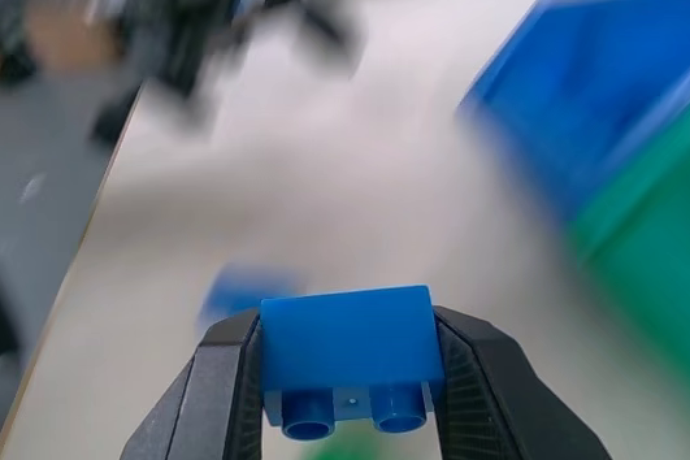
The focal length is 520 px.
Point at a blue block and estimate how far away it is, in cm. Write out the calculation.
Pixel: (348, 351)
Edge pixels: (345, 292), (356, 419)
Size in the image = √((356 − 345)² + (419 − 292)²) = 127 px
Actual size ≈ 2.4 cm
Depth = focal length × actual size ÷ size in the image = 520 × 2.4 ÷ 127 = 9.8 cm
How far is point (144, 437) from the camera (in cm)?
6.4
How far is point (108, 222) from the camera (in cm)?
28.8
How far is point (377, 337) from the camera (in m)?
0.091
